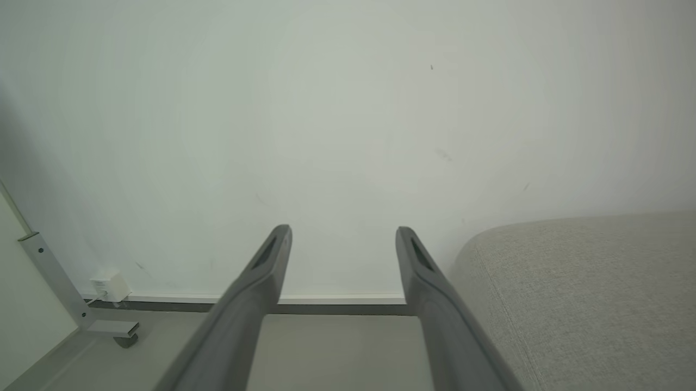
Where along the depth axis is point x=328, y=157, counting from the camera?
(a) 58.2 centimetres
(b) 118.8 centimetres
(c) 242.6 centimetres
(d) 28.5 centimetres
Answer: (a) 58.2 centimetres
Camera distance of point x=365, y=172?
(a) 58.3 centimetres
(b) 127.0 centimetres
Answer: (a) 58.3 centimetres
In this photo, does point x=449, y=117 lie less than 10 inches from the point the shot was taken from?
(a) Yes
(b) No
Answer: (b) No
